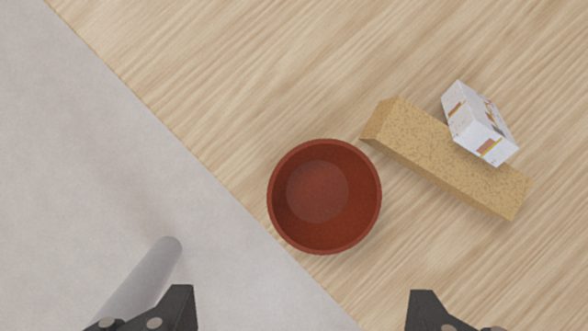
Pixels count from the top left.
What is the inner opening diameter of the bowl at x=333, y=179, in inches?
3.4
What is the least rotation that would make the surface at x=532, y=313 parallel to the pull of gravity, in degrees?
90
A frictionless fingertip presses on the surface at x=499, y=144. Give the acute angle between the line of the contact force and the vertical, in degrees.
36
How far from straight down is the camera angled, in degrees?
9
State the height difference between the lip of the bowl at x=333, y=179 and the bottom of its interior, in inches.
1.2
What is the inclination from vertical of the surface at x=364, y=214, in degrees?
22
